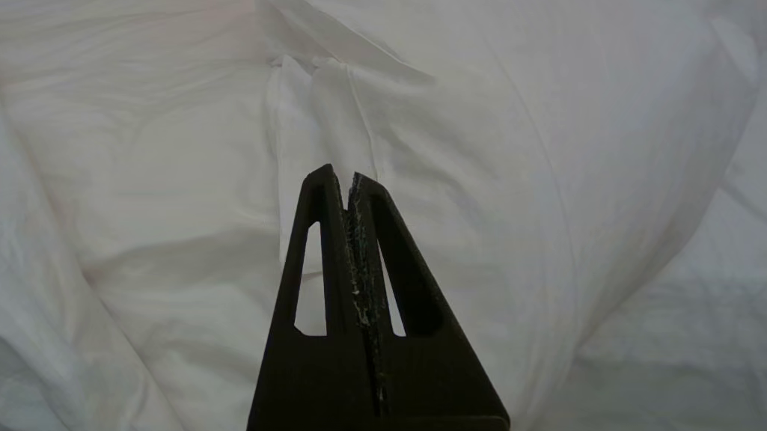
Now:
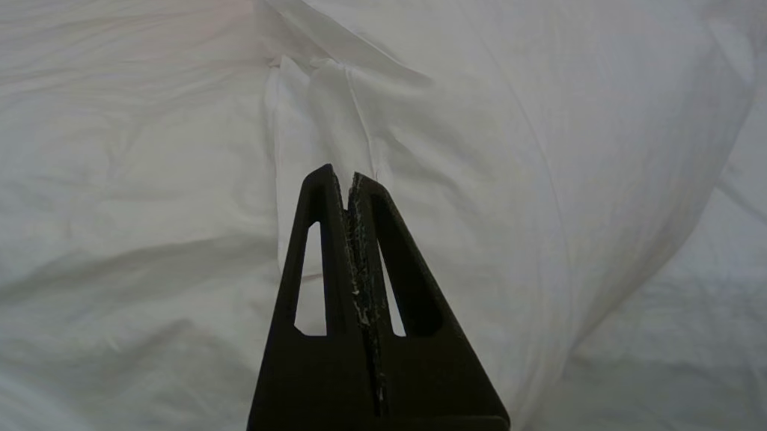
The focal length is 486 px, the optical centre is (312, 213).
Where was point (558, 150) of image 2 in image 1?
[561, 149]
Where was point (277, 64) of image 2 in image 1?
[278, 63]
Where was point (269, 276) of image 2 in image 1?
[270, 274]
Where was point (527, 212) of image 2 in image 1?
[530, 212]
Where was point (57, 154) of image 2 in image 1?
[57, 152]
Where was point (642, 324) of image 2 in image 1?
[645, 324]
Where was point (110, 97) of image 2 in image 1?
[111, 96]
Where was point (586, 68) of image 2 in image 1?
[589, 67]
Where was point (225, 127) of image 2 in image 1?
[226, 126]
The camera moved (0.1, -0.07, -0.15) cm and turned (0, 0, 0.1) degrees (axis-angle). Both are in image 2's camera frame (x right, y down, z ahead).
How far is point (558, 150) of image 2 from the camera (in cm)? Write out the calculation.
In image 1: (561, 149)
Lens distortion: small
Corrected for the turn = (561, 149) rotated by (0, 0, -0.1) degrees = (561, 149)
Shift in x = 561 − 558 = 3 px, too small to triangulate
Depth by eye ≈ 31.0 cm
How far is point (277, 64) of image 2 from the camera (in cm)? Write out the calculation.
In image 1: (278, 63)
Lens distortion: small
Corrected for the turn = (278, 63) rotated by (0, 0, -0.1) degrees = (278, 63)
Shift in x = 278 − 277 = 1 px, too small to triangulate
Depth by eye ≈ 48.7 cm
